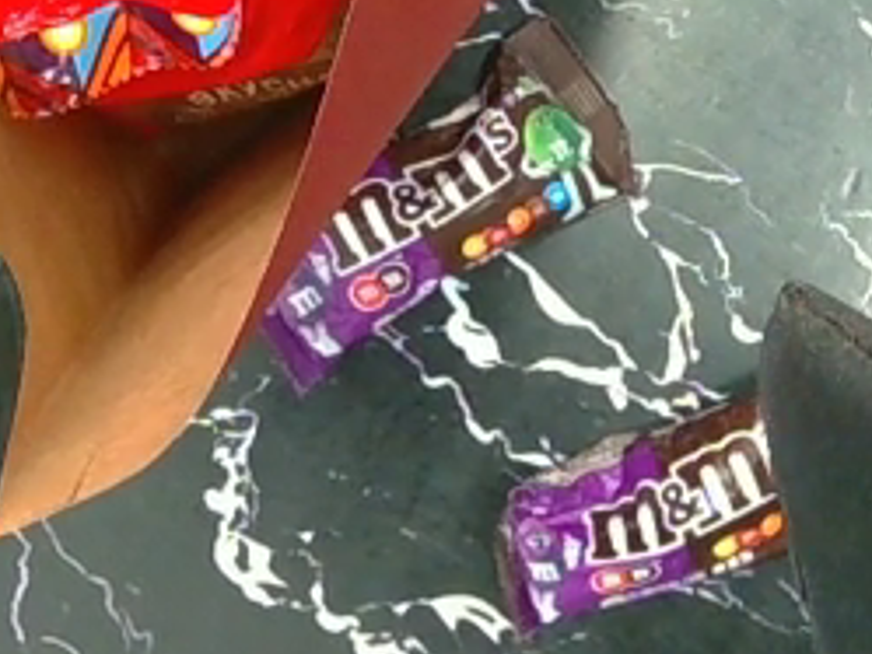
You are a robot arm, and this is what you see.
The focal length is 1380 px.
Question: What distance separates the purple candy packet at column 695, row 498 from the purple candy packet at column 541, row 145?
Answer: 12cm

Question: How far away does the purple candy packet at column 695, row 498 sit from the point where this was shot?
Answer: 41cm

